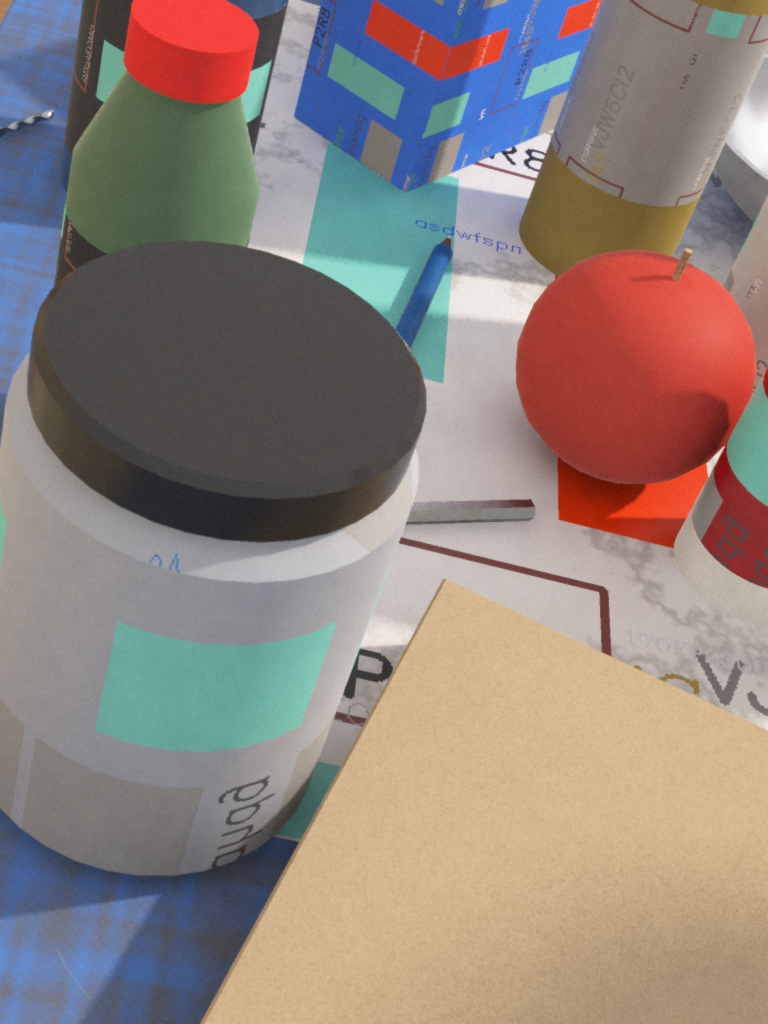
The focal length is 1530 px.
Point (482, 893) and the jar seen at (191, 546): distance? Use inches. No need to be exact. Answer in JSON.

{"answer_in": 4}

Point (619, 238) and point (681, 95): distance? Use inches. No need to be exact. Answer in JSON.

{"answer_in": 2}

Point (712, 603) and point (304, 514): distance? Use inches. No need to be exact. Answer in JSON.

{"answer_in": 9}

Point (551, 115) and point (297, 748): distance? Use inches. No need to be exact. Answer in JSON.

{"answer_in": 16}

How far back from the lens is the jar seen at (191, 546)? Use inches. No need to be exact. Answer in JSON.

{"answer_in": 11}

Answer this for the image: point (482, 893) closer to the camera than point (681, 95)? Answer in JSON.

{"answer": true}

